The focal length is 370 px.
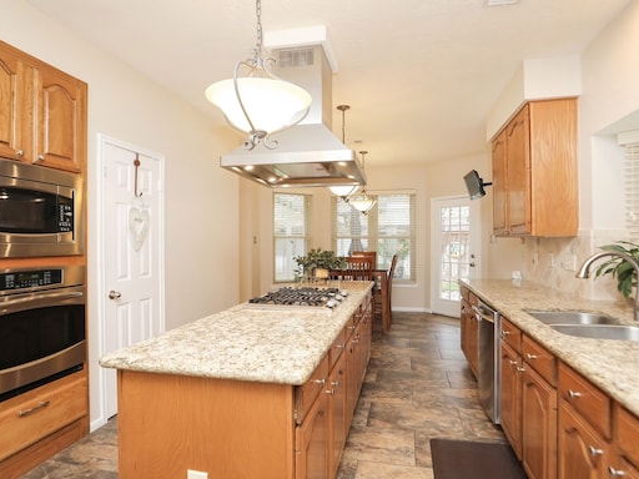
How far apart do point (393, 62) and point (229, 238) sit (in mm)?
2664

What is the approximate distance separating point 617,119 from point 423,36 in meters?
1.26

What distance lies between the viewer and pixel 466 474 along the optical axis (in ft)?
6.90

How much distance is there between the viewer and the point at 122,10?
2.18 meters

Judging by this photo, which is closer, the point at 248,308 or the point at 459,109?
the point at 248,308

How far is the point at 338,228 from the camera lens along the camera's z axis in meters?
7.16

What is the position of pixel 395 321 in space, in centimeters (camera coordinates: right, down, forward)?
(123, 134, 610)

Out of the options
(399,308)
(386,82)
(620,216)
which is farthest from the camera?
(399,308)

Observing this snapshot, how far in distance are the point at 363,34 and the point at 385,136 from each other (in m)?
2.53

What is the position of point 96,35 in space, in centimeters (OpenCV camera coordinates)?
(-148, -135, 244)

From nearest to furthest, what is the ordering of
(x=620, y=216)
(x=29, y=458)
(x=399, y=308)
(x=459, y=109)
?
1. (x=29, y=458)
2. (x=620, y=216)
3. (x=459, y=109)
4. (x=399, y=308)

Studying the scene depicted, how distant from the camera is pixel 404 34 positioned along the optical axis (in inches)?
95.8

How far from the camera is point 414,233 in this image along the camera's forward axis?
693 centimetres

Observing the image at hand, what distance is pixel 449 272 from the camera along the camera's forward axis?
6463 mm

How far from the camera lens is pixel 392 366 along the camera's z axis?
3862 millimetres

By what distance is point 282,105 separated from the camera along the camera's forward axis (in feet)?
5.04

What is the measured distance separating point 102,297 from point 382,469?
2.14 meters

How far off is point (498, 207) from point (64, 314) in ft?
12.0

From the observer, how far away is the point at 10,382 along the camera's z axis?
1927 millimetres

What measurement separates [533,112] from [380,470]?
263cm

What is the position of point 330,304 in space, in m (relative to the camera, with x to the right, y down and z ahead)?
(0.06, 0.39, 2.23)

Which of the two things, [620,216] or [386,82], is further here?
[386,82]
